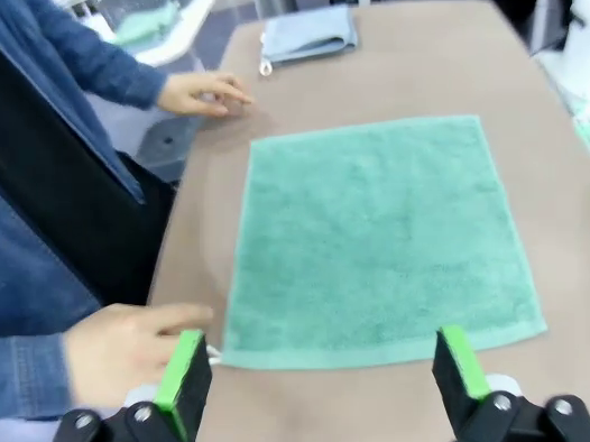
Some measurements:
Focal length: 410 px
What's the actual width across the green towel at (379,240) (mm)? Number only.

334

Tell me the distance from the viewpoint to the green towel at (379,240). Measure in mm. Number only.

466

